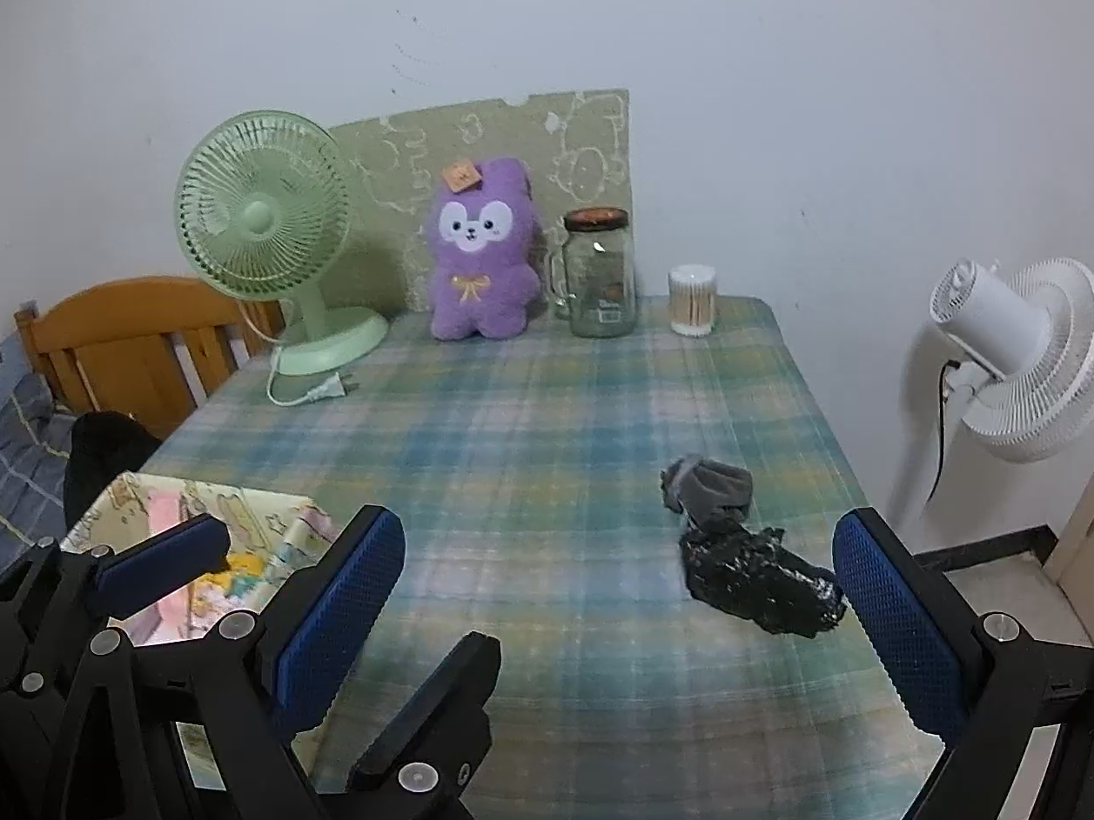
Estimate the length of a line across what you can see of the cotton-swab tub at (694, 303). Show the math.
Actual size ≈ 8.3 cm
Opposite edges: (692, 264), (692, 336)
Apparent size = 336 - 264 = 72 px
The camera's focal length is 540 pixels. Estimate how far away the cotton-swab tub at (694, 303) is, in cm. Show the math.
Depth = focal length · actual size / apparent size = 540 · 8.3 / 72 = 62.2 cm
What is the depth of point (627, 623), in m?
0.289
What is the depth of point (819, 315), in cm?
73.5
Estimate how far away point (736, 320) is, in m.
0.647
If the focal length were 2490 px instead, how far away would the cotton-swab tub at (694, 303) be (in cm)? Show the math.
Depth = focal length · actual size / apparent size = 2490 · 8.3 / 72 = 287.0 cm
